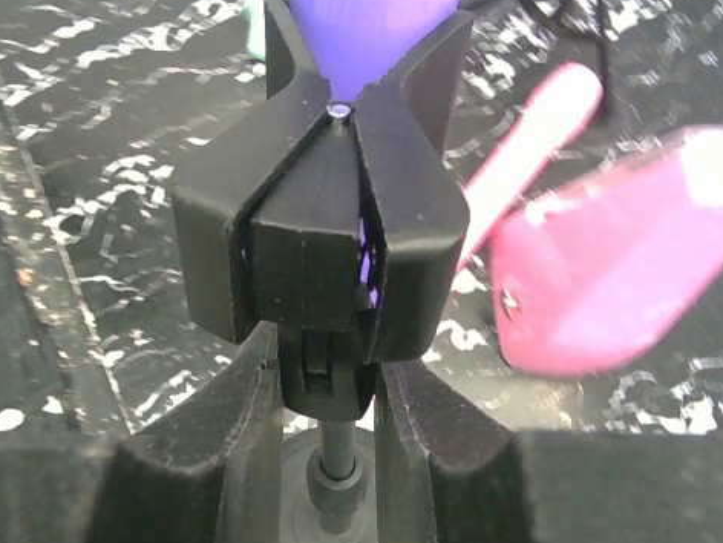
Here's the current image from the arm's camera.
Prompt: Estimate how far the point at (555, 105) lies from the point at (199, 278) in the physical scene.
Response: 436 millimeters

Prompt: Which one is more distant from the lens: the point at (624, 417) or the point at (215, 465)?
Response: The point at (624, 417)

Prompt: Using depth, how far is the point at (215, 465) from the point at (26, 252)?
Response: 430 millimeters

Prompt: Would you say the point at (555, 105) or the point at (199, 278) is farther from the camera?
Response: The point at (555, 105)

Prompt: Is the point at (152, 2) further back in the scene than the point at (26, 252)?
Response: Yep

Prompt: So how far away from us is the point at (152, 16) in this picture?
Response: 496 millimeters

